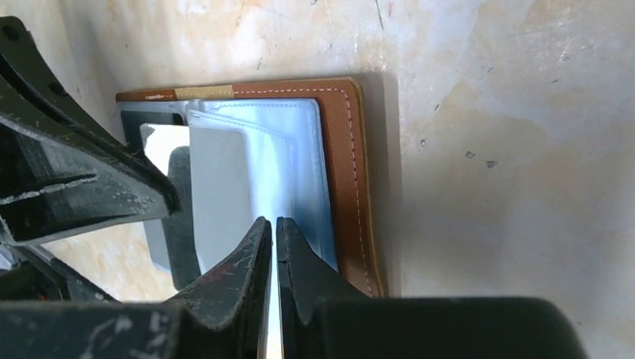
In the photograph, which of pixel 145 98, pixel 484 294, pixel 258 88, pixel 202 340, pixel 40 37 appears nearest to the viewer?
pixel 202 340

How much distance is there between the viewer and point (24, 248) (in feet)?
1.577

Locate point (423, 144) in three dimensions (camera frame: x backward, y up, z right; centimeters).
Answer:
(-11.6, 1.0, 2.9)

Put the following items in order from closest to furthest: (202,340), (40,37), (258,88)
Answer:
(202,340) < (258,88) < (40,37)

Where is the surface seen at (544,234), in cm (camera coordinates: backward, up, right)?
(-10.3, -1.3, 5.4)

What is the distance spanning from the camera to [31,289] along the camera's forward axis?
440 millimetres

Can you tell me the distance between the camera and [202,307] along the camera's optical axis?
7.2 cm

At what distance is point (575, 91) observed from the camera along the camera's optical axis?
0.090 meters

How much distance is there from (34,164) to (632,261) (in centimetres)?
21.2

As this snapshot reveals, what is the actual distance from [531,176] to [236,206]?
0.358 feet

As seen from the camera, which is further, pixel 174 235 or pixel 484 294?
pixel 174 235

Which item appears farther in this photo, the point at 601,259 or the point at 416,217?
the point at 416,217

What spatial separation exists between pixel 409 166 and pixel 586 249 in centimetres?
4.6

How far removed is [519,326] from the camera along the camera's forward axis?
0.035m

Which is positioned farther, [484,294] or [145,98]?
[145,98]

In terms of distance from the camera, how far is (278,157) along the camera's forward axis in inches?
5.82

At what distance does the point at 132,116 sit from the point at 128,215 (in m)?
0.055

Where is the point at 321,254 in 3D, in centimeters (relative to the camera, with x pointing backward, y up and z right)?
(-14.8, -2.6, 0.1)

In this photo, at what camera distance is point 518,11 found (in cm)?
9.2

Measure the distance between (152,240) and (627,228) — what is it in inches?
8.47

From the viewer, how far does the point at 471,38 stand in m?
0.099

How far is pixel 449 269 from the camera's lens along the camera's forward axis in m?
0.122

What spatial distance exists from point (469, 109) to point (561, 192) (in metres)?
0.028
